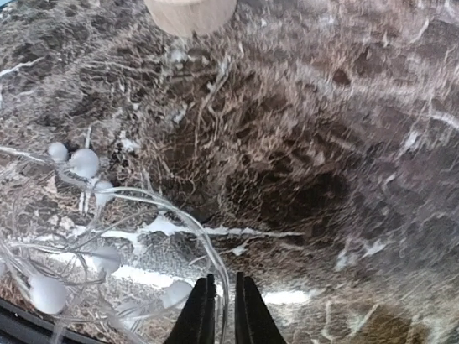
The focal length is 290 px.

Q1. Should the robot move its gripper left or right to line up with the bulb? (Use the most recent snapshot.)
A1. left

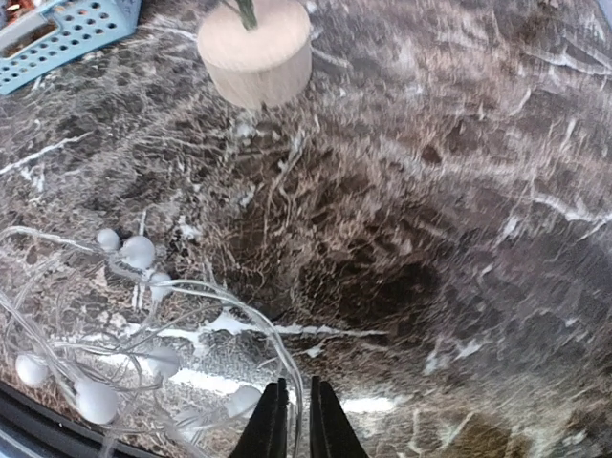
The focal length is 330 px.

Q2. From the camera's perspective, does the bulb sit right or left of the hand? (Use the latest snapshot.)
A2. left

